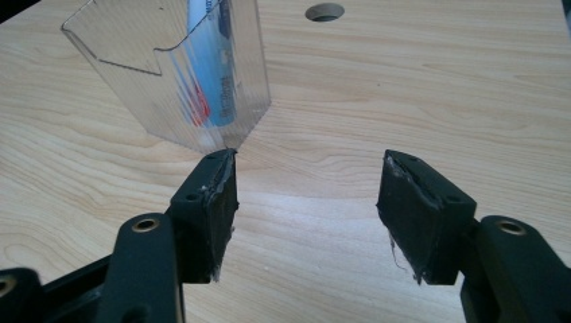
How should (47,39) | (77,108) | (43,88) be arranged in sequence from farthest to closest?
(47,39) > (43,88) > (77,108)

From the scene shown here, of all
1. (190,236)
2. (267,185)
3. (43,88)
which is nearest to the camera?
(190,236)

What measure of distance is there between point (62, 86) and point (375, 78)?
0.361m

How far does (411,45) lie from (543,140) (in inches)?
5.93

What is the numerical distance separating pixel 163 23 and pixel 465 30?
0.302m

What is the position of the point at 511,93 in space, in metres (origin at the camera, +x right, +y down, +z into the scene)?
(0.189, -0.057, 0.243)

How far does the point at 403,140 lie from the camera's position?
22.9cm

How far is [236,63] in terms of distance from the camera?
0.205 meters

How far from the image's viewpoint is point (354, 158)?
0.226m

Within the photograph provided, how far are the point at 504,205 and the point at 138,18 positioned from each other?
0.304m

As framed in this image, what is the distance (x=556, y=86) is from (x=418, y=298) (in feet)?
0.721

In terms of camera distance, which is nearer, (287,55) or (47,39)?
(287,55)

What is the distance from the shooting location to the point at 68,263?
20.7cm

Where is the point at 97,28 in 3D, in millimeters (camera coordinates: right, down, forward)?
(-138, -97, 214)

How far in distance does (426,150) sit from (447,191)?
0.162 meters

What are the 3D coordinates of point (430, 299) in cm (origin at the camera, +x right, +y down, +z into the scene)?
(8.1, 7.7, 16.1)

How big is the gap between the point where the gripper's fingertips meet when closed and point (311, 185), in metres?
0.105

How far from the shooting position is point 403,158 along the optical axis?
0.092 meters

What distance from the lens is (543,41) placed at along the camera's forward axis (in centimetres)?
27.9

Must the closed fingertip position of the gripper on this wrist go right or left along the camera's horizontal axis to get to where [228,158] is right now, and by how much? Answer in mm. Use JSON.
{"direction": "left", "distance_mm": 27}

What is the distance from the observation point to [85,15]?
205 millimetres

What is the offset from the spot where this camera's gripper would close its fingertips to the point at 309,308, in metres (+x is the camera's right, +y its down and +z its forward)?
(0.005, 0.078, 0.055)

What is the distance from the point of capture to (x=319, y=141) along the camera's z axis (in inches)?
9.44

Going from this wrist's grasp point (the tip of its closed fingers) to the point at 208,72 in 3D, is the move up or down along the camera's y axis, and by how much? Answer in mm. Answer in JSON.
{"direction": "up", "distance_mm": 62}

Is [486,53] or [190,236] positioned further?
[486,53]

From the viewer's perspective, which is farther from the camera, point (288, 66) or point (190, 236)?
point (288, 66)

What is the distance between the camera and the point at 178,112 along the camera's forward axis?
210mm
